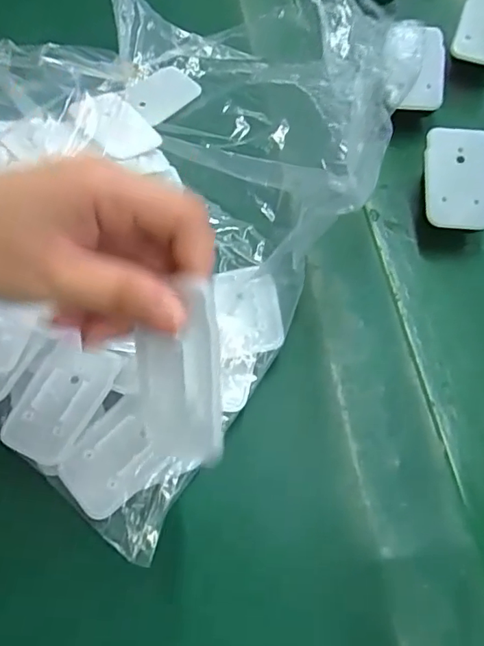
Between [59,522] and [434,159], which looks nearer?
[59,522]

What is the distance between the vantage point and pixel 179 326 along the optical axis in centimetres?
20.6

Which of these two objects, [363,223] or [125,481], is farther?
[363,223]

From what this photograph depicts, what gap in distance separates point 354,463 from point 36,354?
0.619 ft

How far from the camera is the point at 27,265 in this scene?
19.5 centimetres

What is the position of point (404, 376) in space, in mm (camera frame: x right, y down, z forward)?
(93, 30, 312)

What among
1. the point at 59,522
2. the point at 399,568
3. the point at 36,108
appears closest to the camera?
the point at 399,568

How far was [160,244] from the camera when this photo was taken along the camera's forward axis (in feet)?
0.680

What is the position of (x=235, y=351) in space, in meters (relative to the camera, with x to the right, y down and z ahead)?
(-0.004, 0.016, 0.302)

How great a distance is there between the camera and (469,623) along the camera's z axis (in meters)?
0.255

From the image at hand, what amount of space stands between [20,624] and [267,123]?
339 mm

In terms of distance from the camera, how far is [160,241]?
0.206 m

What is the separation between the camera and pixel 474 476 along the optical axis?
0.978ft

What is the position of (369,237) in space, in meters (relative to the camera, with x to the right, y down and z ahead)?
(0.086, -0.058, 0.365)

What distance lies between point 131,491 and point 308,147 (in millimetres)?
246

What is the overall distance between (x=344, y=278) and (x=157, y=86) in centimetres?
22.1

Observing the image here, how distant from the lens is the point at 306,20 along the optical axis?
1.309ft

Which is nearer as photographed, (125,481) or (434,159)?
(125,481)

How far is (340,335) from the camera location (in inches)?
12.79

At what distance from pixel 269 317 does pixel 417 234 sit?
126mm

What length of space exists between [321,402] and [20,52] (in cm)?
28.8

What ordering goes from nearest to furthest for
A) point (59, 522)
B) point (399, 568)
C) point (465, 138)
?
point (399, 568) → point (59, 522) → point (465, 138)

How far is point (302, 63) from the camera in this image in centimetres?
40.1
